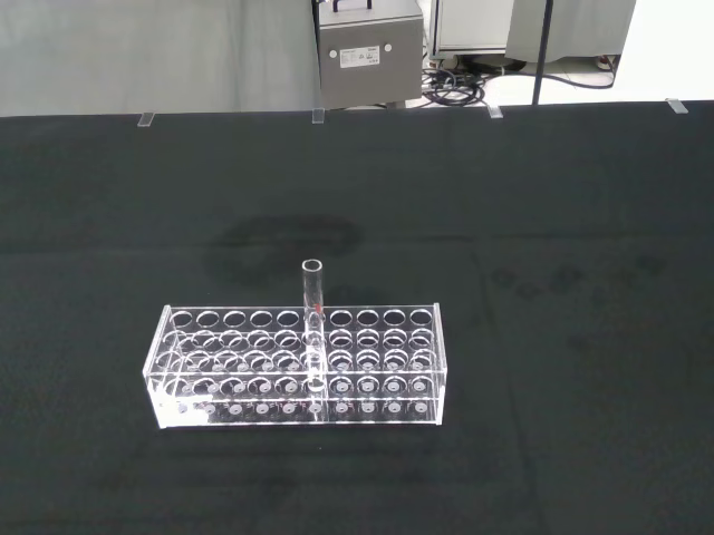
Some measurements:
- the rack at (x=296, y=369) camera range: 598 millimeters
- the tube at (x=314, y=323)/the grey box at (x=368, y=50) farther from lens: the grey box
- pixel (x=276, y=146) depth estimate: 974 millimeters
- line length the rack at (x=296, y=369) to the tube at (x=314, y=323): 54 millimeters
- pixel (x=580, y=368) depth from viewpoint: 658 millimeters
